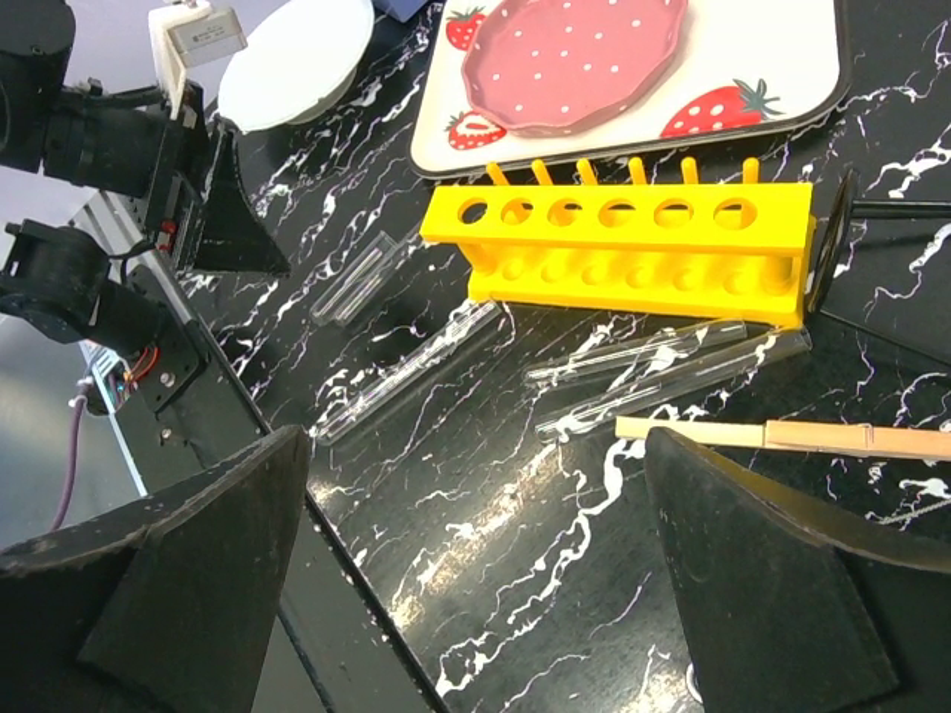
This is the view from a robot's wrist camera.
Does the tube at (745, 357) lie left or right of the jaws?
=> The tube at (745, 357) lies to the gripper's right.
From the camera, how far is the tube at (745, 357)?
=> The camera's distance to the tube at (745, 357) comes out to 0.363 m.
